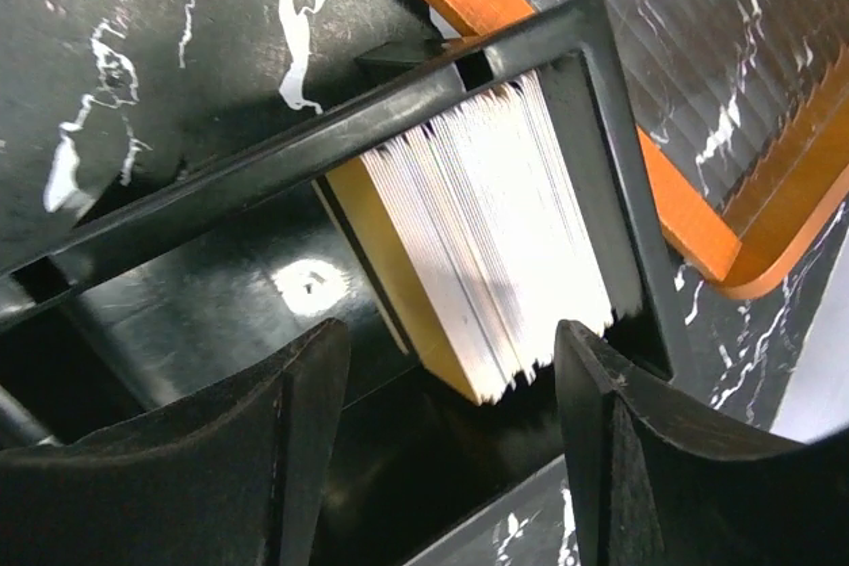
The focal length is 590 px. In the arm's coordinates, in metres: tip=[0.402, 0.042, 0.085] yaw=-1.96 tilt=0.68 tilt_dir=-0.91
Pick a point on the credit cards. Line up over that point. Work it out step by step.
Credit cards: pixel (486, 249)
Spot straight below the gripper: (431, 312)
Gap right in the picture ≈ 0.016 m
Gap up in the picture ≈ 0.016 m
Picture right, in the arm's axes = (cos(yaw), sin(yaw)) = (cos(-1.96), sin(-1.96)) = (-0.379, -0.925)
Picture up, in the arm's axes = (-sin(yaw), cos(yaw)) = (0.925, -0.379)
Move = gap right × picture right + gap up × picture up = 0.016 × (-0.379, -0.925) + 0.016 × (0.925, -0.379) = (0.009, -0.021) m
Goal = tip + move = (0.402, 0.042) + (0.009, -0.021) = (0.411, 0.021) m
Distance to move = √(0.009² + (-0.021)²) = 0.023 m
Lined up already (within 0.02 m)? 0.023 ≥ 0.02, so no
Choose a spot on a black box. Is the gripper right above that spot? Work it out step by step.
Black box: pixel (608, 148)
Spot straight below the gripper: (431, 312)
Gap right in the picture ≈ 0.040 m
Gap up in the picture ≈ 0.045 m
Picture right, in the arm's axes = (cos(yaw), sin(yaw)) = (cos(-1.96), sin(-1.96)) = (-0.379, -0.925)
Picture up, in the arm's axes = (-sin(yaw), cos(yaw)) = (0.925, -0.379)
Move = gap right × picture right + gap up × picture up = 0.040 × (-0.379, -0.925) + 0.045 × (0.925, -0.379) = (0.026, -0.054) m
Goal = tip + move = (0.402, 0.042) + (0.026, -0.054) = (0.428, -0.012) m
Distance to move = √(0.026² + (-0.054)²) = 0.060 m
Lined up (within 0.02 m)? 0.060 ≥ 0.02, so no
